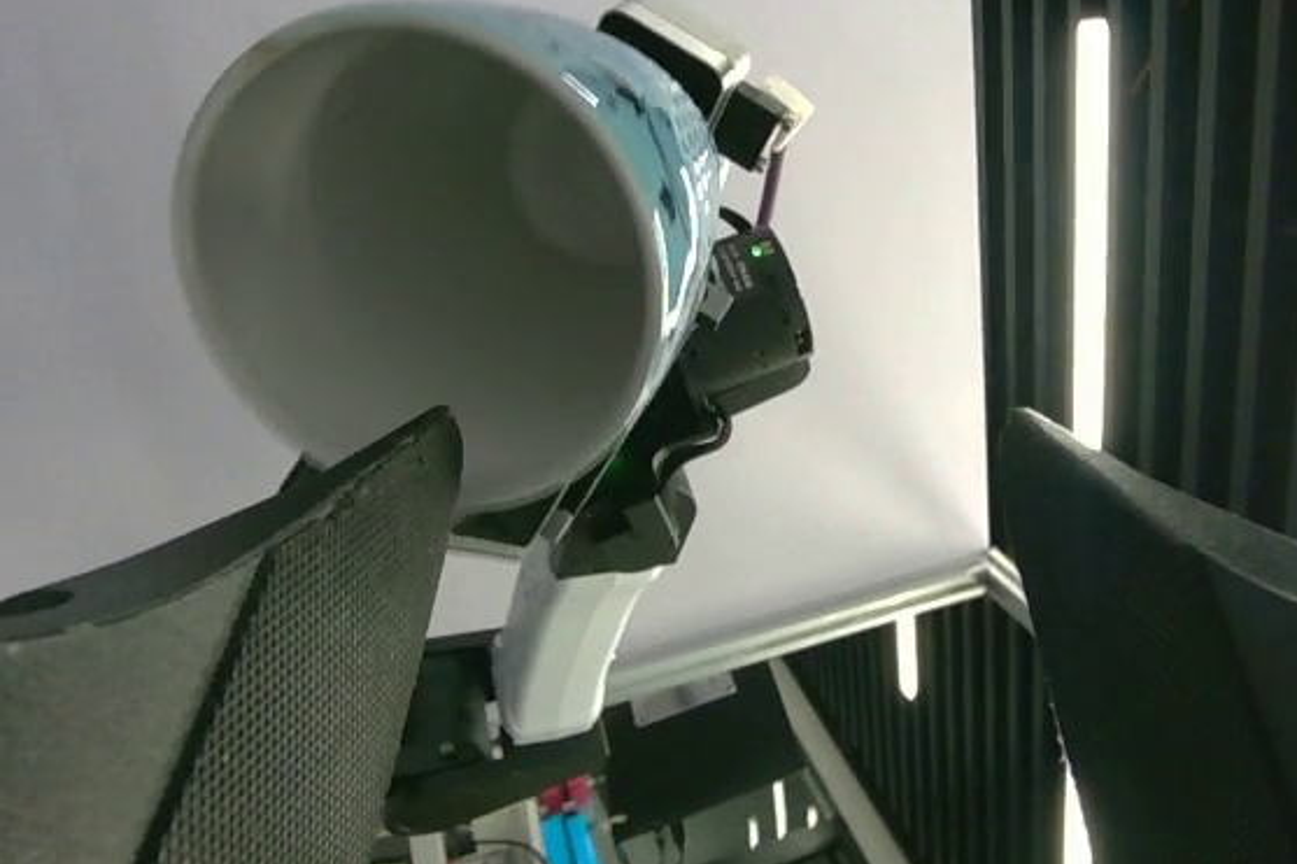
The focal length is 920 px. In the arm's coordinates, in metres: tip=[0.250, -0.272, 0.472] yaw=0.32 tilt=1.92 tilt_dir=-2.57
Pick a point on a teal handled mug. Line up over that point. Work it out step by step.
Teal handled mug: at (448, 201)
Spot straight below the gripper: (620, 456)
Gap right in the image ≈ -0.075 m
Gap up in the image ≈ -0.009 m, ignoring height (the point only appears above the landing spot because of the viewpoint)
Image right, in the arm's axes = (cos(yaw), sin(yaw)) = (cos(0.32), sin(0.32)) = (0.949, 0.315)
Image up, in the arm's axes = (-sin(yaw), cos(yaw)) = (-0.315, 0.949)
Move = gap right * image right + gap up * image up = -0.075 * (0.949, 0.315) + (-0.009) * (-0.315, 0.949) = (-0.068, -0.032) m
New position = tip + move = (0.250, -0.272) + (-0.068, -0.032) = (0.182, -0.304) m
Distance to move = sqrt((-0.068)^2 + (-0.032)^2) = 0.075 m
Lined up already (within 0.02 m)? 0.075 >= 0.02, so no
